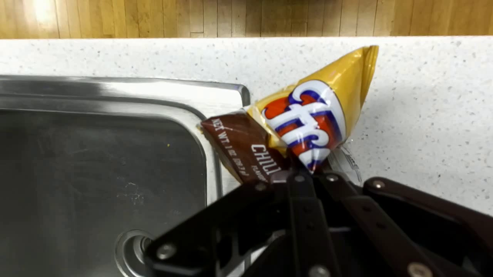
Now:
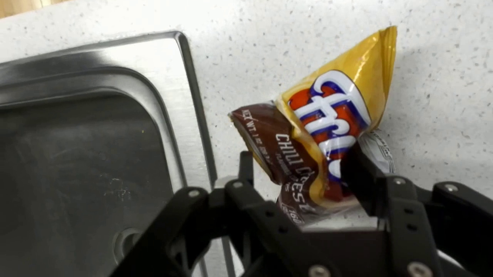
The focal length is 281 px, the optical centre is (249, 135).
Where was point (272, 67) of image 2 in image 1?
hidden
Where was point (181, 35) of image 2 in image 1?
[243, 88]
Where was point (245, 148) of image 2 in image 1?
hidden
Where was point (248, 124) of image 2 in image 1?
moved
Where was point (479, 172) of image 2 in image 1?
hidden
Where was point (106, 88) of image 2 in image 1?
[164, 116]
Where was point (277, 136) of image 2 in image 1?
moved
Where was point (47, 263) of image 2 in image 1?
[46, 253]
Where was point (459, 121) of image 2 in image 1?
[457, 197]
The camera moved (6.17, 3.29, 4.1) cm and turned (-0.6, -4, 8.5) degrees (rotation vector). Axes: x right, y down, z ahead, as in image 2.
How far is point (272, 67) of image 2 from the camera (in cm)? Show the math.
Same point in image 1: hidden, so can't triangulate
Depth ~ 21.5 cm
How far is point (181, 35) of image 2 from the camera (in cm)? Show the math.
Same point in image 1: (243, 88)
Lens distortion: small
Without the rotation = (243, 88) rotated by (0.6, 4, -8.5) degrees = (255, 85)
Disparity in x = 255 - 181 = 74 px
Pixels from centre = 255 - 249 = 6 px
Depth = (focal length * move right - pixels from centre * move ahead) / disparity = (281 * 6.17 - 6 * 4.1) / 74 = (1733.77 - 24.6) / 74 = 1709.17 / 74 = 23.1 cm
